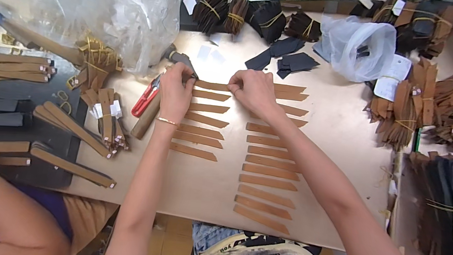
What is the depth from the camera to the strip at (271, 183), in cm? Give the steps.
Edges: (239, 177), (295, 187)
Real size across the line of sight ≈ 12.8 cm
Apparent size = √((295 - 239)² + (187 - 177)²) = 57 px
Focal length ≈ 190 px
Distance = focal length · real size / apparent size = 190 · 12.8 / 57 = 42.7 cm
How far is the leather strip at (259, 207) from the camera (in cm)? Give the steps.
Edges: (234, 198), (290, 216)
Real size across the line of sight ≈ 13.0 cm
Apparent size = √((290 - 234)² + (216 - 198)²) = 59 px
Distance = focal length · real size / apparent size = 190 · 13.0 / 59 = 41.9 cm
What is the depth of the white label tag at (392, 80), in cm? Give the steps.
Edges: (403, 56), (381, 98)
Real size across the line of sight ≈ 10.2 cm
Apparent size = √((403 - 381)² + (98 - 56)²) = 47 px
Distance = focal length · real size / apparent size = 190 · 10.2 / 47 = 41.2 cm
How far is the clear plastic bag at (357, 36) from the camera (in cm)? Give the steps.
Edges: (312, 48), (395, 48)
Real size across the line of sight ≈ 17.6 cm
Apparent size = 395 - 312 = 83 px
Distance = focal length · real size / apparent size = 190 · 17.6 / 83 = 40.3 cm
